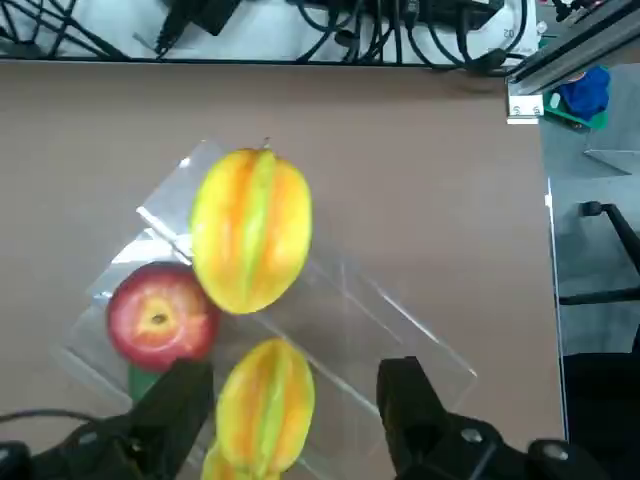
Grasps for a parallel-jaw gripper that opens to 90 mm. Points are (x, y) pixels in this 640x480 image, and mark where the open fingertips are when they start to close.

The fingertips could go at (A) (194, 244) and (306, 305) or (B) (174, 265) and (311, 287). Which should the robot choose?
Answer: B

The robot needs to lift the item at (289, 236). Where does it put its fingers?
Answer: [[179, 229], [321, 231]]

